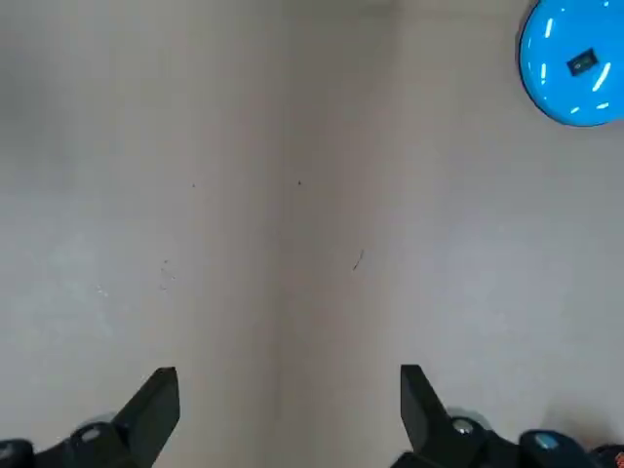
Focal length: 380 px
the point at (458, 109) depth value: 14.2 inches.
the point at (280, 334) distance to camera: 15.3 inches.
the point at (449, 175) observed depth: 14.6 inches.
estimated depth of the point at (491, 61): 14.0 inches.
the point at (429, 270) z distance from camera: 15.1 inches.
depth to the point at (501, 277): 15.2 inches.
